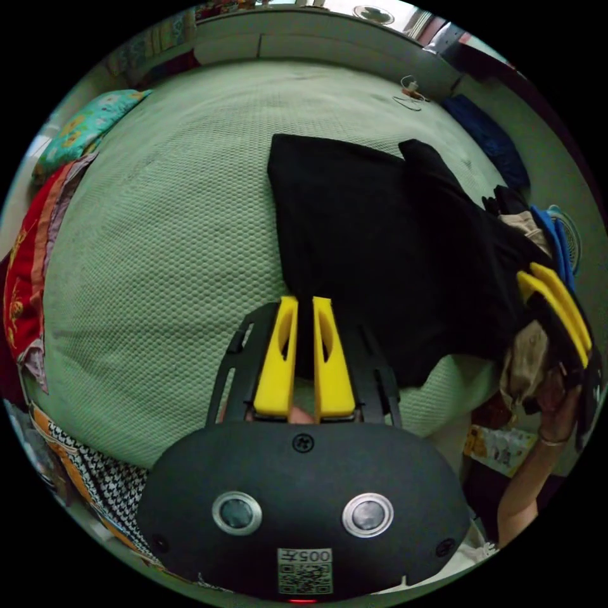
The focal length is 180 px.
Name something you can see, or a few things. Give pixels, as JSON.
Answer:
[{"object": "dark blue garment", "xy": [488, 139]}, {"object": "turquoise flowered pillow", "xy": [88, 126]}, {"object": "red patterned cloth", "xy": [25, 284]}, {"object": "black cotton t-shirt", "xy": [374, 248]}, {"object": "pale green textured bed", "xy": [163, 253]}]

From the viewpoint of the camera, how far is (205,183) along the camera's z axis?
5.74 inches
